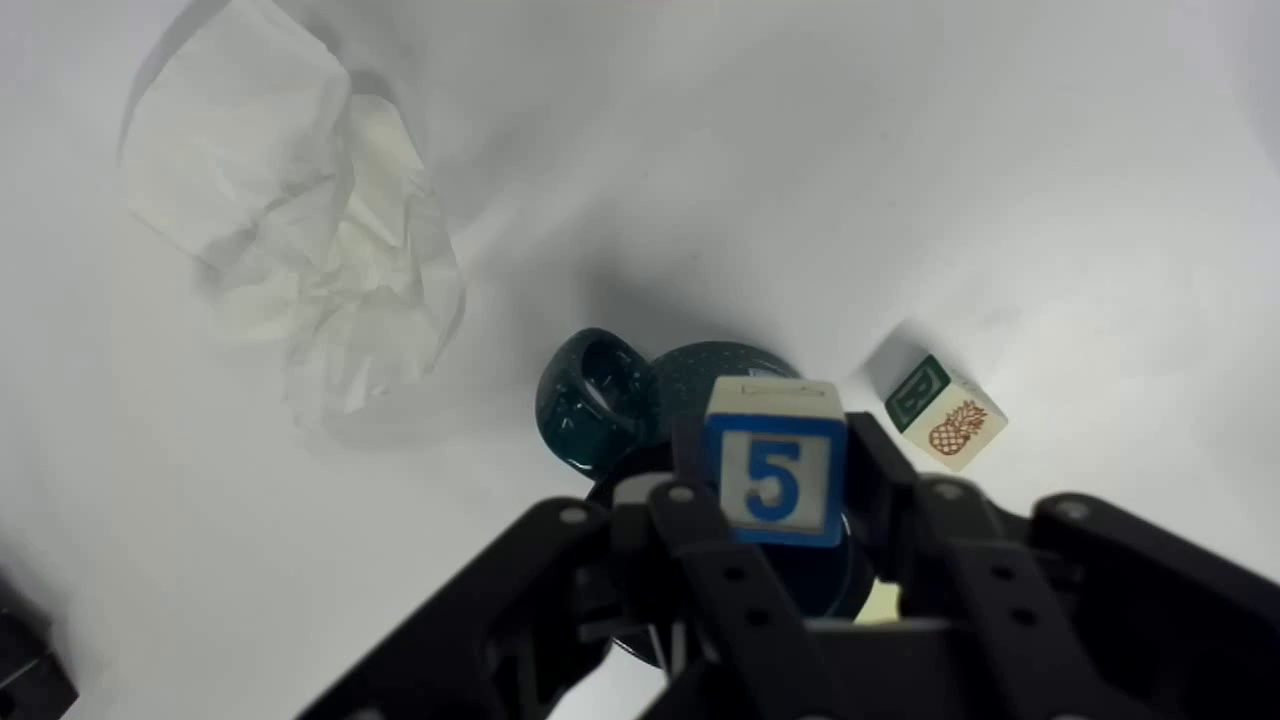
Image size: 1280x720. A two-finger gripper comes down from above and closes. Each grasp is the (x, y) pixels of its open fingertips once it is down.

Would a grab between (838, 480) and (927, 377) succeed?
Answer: No

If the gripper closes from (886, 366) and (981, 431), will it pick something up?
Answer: Yes

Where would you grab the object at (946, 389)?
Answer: [[883, 450], [983, 337]]

